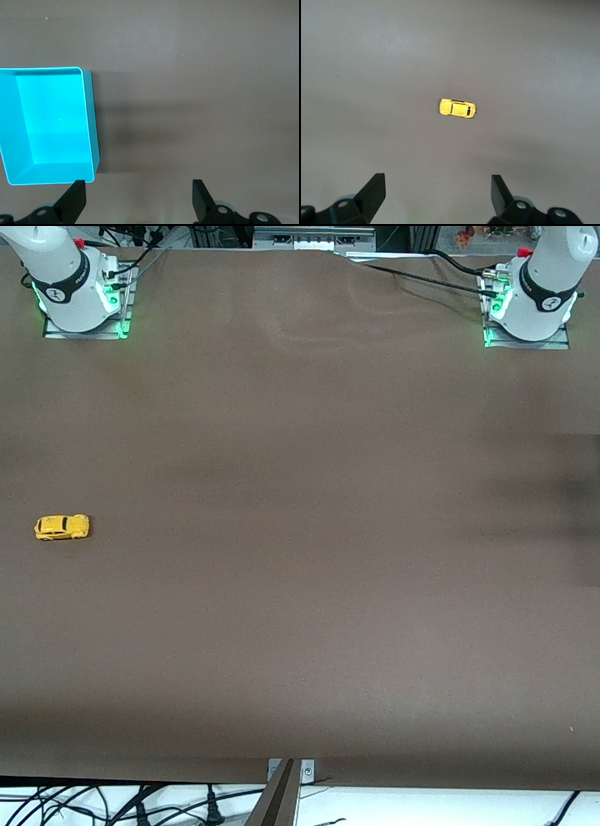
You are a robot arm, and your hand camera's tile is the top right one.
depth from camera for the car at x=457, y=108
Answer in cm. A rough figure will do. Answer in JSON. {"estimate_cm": 51}
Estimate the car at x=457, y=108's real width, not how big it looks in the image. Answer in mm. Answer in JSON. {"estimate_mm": 43}
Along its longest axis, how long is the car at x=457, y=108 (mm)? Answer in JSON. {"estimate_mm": 107}
